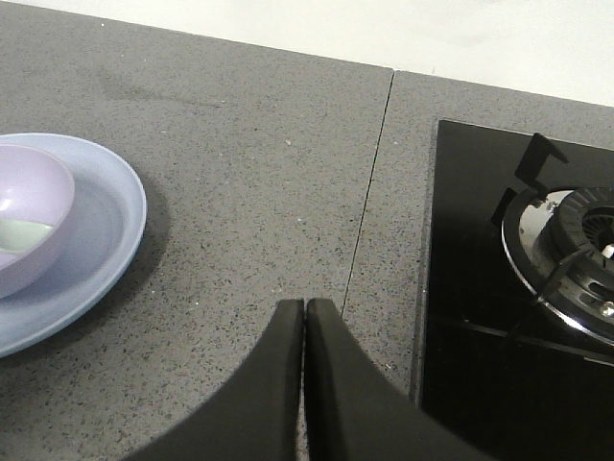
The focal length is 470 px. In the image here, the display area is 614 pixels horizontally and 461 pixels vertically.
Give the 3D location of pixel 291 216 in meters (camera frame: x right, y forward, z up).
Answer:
(-0.014, 0.416, 0.000)

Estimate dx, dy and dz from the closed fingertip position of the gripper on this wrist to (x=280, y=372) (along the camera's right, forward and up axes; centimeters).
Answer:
(-0.5, -3.8, 0.3)

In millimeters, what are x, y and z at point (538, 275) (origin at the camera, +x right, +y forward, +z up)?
(181, 374, -45)

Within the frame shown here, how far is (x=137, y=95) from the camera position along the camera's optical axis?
1.790ft

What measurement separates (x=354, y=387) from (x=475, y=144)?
0.47 metres

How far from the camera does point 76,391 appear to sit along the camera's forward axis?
295 millimetres

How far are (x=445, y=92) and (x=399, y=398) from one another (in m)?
0.57

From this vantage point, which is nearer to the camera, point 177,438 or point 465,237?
point 177,438

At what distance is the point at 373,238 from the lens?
1.327ft

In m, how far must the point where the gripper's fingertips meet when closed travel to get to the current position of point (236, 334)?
0.22

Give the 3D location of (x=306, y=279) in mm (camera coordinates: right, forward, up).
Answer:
(-1, 367, -48)

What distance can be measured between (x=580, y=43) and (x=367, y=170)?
31.0 cm

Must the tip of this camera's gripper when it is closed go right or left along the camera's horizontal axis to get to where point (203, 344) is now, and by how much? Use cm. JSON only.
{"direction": "left", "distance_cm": 7.0}

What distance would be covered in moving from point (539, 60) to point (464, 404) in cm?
44.8

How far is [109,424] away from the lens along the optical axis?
28.3 centimetres

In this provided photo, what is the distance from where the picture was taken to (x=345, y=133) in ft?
1.69

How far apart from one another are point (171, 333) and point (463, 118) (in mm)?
403

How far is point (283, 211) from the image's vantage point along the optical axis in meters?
0.42

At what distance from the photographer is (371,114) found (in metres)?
0.54

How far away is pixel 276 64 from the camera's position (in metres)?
0.61

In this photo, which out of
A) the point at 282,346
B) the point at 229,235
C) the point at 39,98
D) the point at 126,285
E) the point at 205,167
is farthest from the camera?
the point at 39,98

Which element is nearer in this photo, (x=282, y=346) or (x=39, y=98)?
(x=282, y=346)

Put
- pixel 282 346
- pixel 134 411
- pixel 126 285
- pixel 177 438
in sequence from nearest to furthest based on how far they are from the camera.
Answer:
pixel 177 438 → pixel 282 346 → pixel 134 411 → pixel 126 285

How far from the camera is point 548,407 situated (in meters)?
0.31

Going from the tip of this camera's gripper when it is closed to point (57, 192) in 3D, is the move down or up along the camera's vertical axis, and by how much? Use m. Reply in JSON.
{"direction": "up", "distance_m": 0.049}

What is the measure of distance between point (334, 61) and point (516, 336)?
0.42 metres

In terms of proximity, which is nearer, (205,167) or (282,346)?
(282,346)
